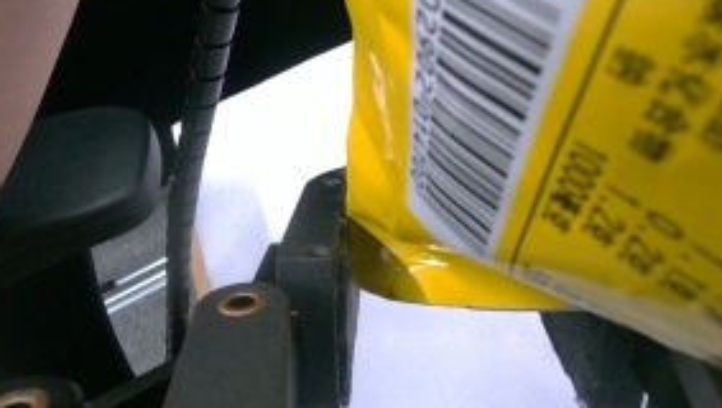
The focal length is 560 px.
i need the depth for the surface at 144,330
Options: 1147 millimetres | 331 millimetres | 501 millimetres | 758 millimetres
1147 millimetres
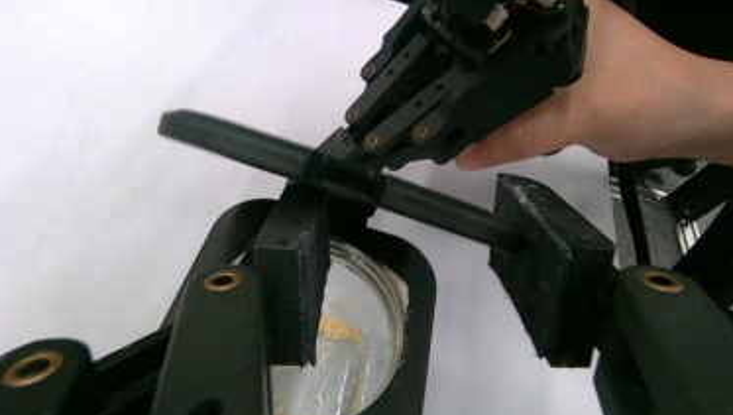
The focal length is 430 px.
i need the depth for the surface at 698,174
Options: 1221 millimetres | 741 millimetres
1221 millimetres
